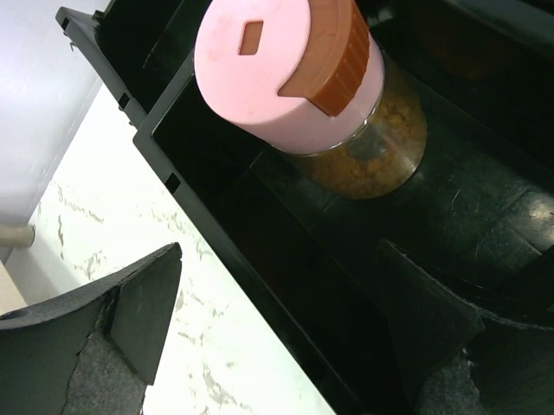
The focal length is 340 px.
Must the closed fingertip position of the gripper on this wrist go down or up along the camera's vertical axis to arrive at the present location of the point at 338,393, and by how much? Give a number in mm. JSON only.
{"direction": "down", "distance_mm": 42}

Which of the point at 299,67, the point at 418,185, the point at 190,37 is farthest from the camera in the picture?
the point at 190,37

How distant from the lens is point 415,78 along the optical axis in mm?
173

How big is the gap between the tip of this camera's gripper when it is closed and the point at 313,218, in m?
0.06

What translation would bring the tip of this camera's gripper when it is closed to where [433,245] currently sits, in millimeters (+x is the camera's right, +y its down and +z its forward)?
(75, -1, 15)

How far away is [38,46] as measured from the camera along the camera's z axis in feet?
0.90

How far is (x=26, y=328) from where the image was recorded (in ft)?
0.20

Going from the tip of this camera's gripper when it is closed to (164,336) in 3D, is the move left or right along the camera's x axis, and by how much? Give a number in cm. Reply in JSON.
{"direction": "left", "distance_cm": 4.3}

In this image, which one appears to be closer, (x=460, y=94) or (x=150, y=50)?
(x=460, y=94)

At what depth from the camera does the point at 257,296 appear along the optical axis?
0.13 m

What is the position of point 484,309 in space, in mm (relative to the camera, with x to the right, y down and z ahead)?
(46, 23, 76)

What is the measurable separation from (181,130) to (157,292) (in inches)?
3.07

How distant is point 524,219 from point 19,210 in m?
0.43

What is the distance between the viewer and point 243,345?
212 mm

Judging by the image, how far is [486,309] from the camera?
7.6 cm

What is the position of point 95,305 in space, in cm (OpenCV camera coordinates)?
(-4.6, 2.4, 8.2)

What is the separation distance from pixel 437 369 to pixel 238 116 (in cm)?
8.7

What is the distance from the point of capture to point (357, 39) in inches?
3.12

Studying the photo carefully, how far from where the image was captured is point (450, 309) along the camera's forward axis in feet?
0.28

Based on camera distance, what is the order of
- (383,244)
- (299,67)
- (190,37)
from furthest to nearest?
(190,37) → (383,244) → (299,67)

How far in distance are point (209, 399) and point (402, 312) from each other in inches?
6.42

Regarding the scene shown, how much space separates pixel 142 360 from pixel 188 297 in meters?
0.13

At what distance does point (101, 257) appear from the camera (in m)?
0.29

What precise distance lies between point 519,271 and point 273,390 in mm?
145

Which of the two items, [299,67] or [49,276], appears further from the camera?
[49,276]

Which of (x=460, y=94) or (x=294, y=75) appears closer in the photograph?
(x=294, y=75)

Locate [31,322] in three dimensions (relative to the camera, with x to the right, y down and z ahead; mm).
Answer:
(-49, 22, 66)
